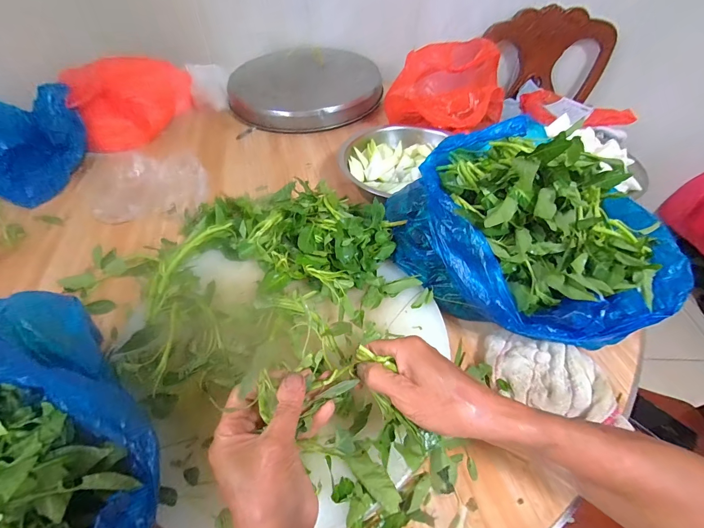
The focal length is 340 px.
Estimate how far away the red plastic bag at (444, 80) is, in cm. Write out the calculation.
Endpoints: (384, 97), (504, 97)
Real size ≈ 26.4 cm
Apparent size = 504 - 384 = 120 px
Depth = focal length · real size / apparent size = 340 · 26.4 / 120 = 74.8 cm
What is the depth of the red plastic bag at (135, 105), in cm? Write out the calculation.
Endpoints: (67, 102), (195, 103)
Real size ≈ 32.1 cm
Apparent size = √((195 - 67)² + (103 - 102)²) = 128 px
Depth = focal length · real size / apparent size = 340 · 32.1 / 128 = 85.3 cm
